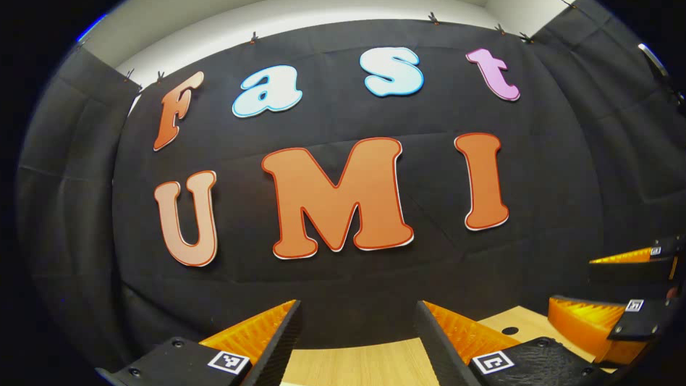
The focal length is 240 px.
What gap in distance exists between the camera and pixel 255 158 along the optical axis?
0.59 m

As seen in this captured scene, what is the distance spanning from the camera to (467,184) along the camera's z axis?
0.56 metres

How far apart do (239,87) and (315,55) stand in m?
0.26

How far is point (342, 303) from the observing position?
1.848ft

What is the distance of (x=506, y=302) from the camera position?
55.0 cm

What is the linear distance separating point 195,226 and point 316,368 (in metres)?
0.61

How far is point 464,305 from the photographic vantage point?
554 mm

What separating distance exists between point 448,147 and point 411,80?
0.833 ft

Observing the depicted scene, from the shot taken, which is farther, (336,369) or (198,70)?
(198,70)

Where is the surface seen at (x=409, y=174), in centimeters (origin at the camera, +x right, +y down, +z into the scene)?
(16.8, -5.5, 57.0)

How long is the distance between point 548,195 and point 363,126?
0.66 meters

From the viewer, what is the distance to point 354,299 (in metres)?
0.56

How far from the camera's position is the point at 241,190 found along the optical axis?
0.58m

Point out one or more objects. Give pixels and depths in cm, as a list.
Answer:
- wooden desk [367, 376]: 44.0 cm

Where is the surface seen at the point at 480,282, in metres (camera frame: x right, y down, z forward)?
(0.405, 0.302, 0.554)

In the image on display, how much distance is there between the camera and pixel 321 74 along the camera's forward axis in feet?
1.95
